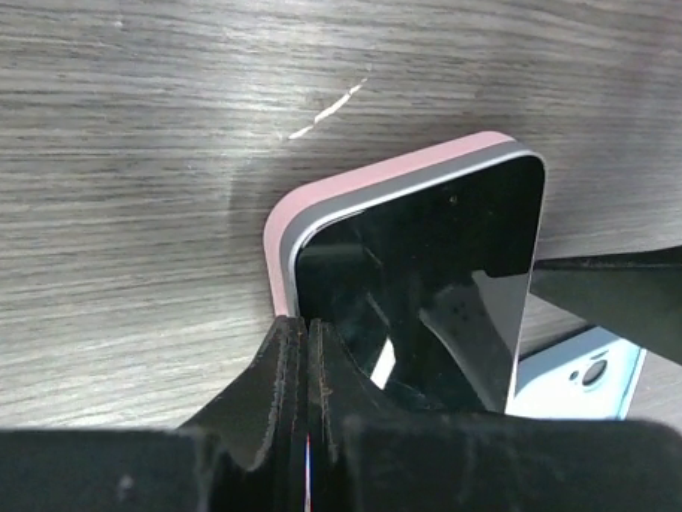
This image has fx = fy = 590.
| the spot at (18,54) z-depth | 106 mm |
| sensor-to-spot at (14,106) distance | 110 mm |
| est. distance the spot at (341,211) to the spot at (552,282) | 102 mm |
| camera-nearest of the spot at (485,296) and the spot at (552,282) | the spot at (485,296) |
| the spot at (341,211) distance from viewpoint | 137 mm |
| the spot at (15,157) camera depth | 115 mm |
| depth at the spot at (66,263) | 131 mm |
